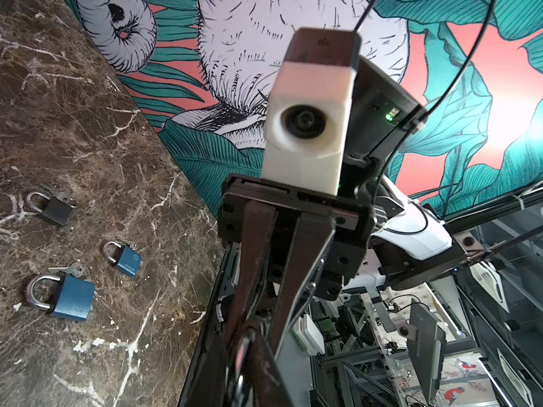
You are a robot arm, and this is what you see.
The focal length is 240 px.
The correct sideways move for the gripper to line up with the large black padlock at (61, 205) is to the left.
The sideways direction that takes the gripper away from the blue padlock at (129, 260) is right.
